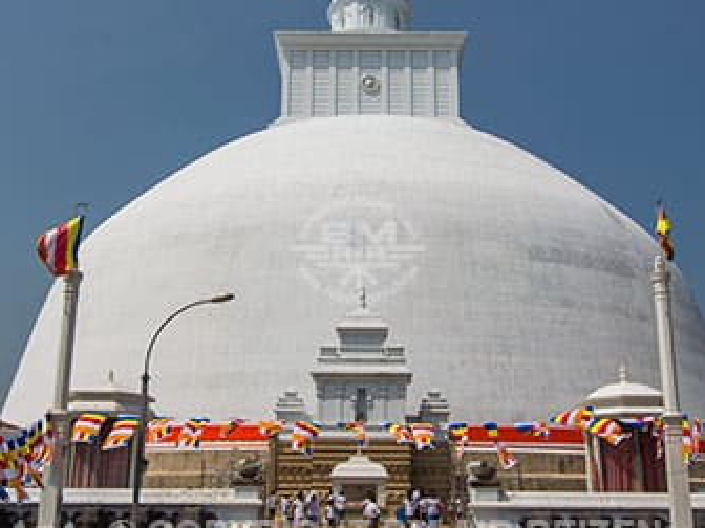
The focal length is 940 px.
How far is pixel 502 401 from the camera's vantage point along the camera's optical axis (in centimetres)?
3613

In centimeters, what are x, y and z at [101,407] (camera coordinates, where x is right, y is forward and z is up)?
(-861, 3260, -493)

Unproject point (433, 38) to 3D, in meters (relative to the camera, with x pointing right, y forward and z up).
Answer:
(4.81, 55.95, 13.42)

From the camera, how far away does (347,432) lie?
33.4 m

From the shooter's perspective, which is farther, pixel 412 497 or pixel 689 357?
pixel 689 357

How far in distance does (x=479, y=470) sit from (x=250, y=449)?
37.5 feet

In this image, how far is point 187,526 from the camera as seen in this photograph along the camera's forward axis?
24.2 metres

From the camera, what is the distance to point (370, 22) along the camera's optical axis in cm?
5770

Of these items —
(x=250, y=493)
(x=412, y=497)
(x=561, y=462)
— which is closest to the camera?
(x=250, y=493)

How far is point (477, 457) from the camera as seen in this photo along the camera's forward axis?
33.8m

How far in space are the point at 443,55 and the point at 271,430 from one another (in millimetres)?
30450

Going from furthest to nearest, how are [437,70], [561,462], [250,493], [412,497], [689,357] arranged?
1. [437,70]
2. [689,357]
3. [561,462]
4. [412,497]
5. [250,493]

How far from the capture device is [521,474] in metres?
33.4

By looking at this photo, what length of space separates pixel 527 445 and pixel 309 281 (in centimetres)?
1108

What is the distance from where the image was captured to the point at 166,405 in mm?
36220

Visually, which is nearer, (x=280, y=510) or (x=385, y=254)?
(x=280, y=510)

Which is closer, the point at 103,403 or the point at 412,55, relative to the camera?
the point at 103,403

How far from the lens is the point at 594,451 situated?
108ft

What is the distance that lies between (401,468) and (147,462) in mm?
9017

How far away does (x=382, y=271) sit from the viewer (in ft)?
128

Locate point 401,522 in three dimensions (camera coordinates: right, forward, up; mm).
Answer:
(1365, 26154, -7140)

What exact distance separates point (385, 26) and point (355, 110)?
620 centimetres

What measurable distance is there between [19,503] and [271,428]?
1066 cm
